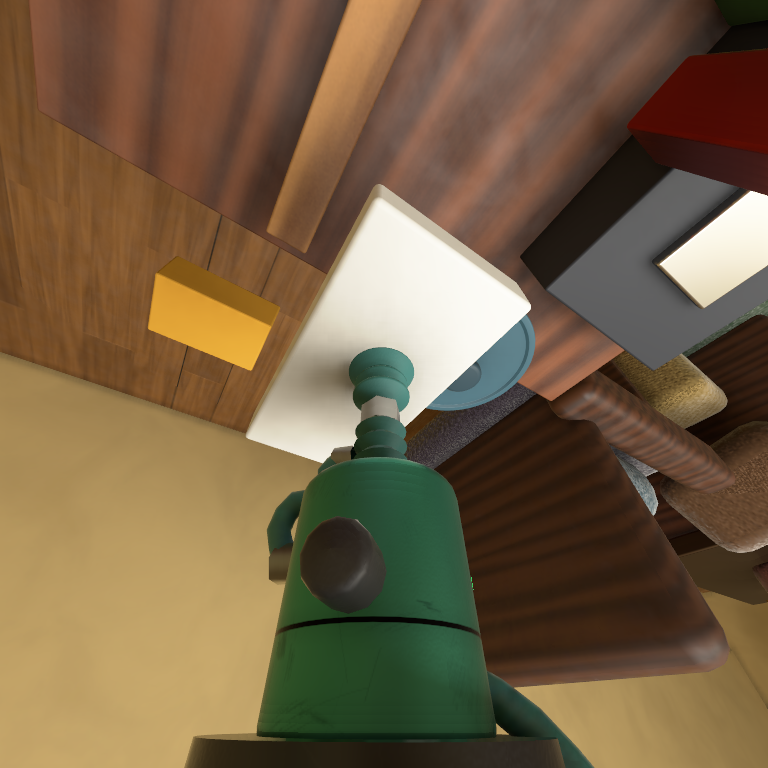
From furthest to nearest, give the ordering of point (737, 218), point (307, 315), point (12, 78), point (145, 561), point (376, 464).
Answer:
point (145, 561) > point (12, 78) > point (737, 218) > point (307, 315) > point (376, 464)

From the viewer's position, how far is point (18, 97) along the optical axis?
0.780 metres

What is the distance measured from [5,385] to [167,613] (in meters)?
1.092

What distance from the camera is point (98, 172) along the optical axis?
0.887 m

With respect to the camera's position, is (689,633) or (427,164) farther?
(689,633)

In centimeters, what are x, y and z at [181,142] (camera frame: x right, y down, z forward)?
(-13.5, -16.1, 21.4)

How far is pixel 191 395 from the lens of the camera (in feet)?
4.889

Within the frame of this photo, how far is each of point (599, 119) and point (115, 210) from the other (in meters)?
1.249

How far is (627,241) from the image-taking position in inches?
7.82

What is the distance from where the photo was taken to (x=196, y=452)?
1491 mm

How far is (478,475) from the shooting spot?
2.662 feet

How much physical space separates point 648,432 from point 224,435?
166.7 centimetres

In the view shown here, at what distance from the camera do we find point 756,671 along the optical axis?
9.290ft

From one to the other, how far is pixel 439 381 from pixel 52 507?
1598 millimetres

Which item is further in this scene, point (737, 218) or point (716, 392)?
point (716, 392)

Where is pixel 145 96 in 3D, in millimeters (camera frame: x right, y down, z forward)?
(-148, -178, 198)

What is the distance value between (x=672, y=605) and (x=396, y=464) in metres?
0.589

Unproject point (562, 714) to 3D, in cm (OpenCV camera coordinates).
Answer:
(93.1, 172.4, 166.6)

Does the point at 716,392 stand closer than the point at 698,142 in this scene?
No

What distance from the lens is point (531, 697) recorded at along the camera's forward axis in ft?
5.355

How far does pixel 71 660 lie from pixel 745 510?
1.972 metres

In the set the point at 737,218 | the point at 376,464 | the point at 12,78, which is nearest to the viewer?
the point at 376,464

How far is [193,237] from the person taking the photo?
3.296 ft
